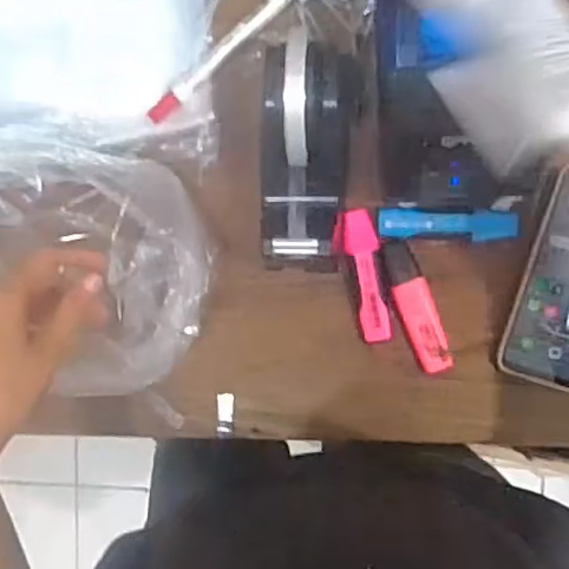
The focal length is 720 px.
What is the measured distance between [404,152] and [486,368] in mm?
180

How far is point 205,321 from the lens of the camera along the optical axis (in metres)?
0.596

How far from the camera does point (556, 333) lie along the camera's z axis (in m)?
0.561

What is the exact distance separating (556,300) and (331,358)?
7.03 inches

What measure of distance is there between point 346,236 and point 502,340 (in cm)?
14.6

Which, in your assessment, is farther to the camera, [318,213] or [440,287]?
[440,287]

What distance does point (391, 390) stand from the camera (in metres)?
0.586

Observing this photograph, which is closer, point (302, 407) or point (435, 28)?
point (435, 28)

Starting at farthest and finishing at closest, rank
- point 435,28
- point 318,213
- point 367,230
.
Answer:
point 367,230, point 318,213, point 435,28

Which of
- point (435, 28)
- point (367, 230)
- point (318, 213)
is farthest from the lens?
point (367, 230)

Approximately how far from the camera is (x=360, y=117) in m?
0.572

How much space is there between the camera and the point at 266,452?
23.25 inches

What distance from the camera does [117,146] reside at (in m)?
0.575

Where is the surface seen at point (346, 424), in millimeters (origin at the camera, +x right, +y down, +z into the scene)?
(50, 116, 589)

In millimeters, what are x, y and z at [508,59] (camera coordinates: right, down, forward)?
(124, -125, 418)

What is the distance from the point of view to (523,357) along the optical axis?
56.6 cm

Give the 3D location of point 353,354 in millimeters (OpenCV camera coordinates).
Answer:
(56, 59, 594)

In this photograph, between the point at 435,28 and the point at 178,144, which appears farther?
the point at 178,144

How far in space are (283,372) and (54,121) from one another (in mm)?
278

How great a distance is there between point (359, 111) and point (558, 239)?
179 mm

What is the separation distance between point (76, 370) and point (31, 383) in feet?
0.516

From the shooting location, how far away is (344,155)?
1.910 feet

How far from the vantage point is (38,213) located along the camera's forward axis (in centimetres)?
60.3
